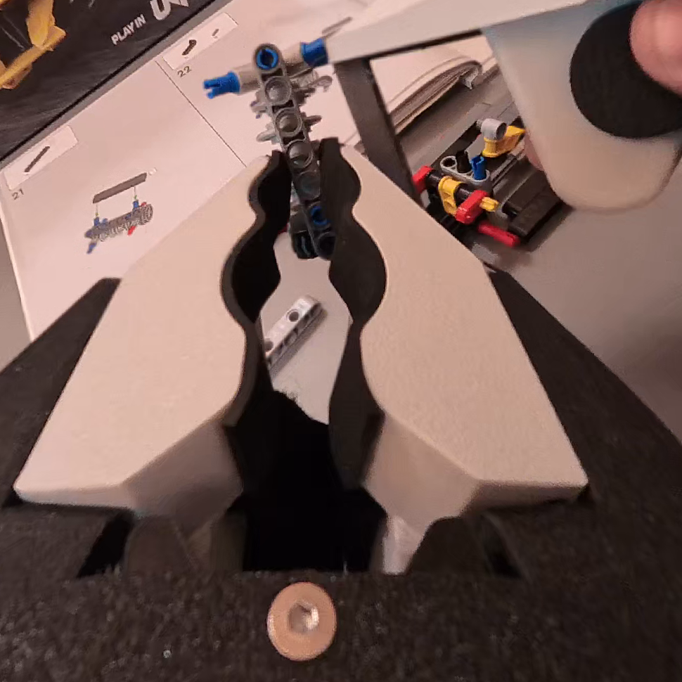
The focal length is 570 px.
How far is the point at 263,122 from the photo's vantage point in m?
0.298

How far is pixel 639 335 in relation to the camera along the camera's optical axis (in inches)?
7.85

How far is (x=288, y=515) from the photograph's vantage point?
0.205 meters

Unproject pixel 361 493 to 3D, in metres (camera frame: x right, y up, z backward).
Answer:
(0.006, -0.047, -0.201)

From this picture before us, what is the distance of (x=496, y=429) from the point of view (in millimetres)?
76

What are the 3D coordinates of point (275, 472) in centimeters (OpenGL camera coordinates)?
(-2.4, -4.3, -21.1)

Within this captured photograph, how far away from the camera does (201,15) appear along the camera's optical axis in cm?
39.2

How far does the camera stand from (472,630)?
56mm

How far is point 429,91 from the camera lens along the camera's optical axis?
259mm

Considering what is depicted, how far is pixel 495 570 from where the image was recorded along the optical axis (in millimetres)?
68

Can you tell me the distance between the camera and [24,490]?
6.7 cm

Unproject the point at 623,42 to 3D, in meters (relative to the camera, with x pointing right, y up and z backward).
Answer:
(0.053, 0.056, -0.099)
